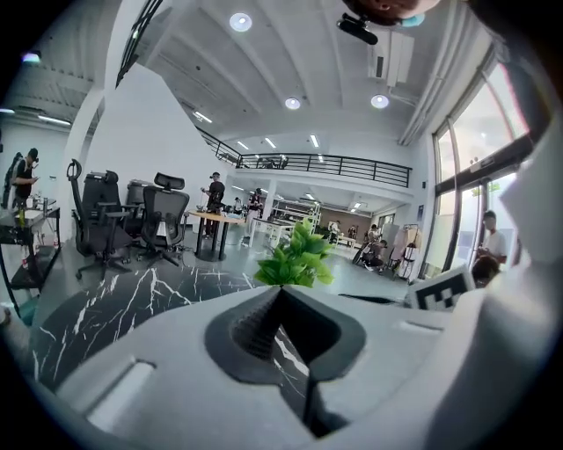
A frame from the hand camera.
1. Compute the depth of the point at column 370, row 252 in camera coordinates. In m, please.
3.48
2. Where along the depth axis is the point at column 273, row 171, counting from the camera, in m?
5.41
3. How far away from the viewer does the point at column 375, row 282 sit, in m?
2.63
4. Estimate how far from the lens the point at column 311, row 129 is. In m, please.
5.24
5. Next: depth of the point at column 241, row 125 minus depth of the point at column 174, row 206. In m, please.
4.94
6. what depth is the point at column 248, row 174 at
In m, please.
5.94
